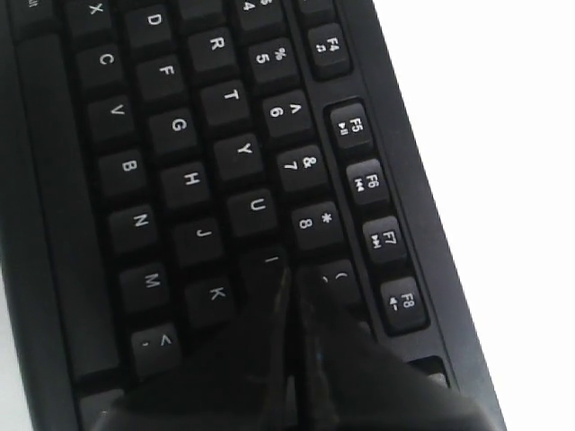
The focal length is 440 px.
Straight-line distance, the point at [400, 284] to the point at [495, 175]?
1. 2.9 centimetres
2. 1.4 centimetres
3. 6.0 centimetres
3.
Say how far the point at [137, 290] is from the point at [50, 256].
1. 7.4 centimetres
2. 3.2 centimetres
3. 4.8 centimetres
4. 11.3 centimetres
2.
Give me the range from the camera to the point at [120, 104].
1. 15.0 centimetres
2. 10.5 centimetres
1.
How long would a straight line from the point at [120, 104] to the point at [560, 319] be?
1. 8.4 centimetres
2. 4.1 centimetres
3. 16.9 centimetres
3.
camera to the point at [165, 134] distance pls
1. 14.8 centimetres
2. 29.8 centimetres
1.
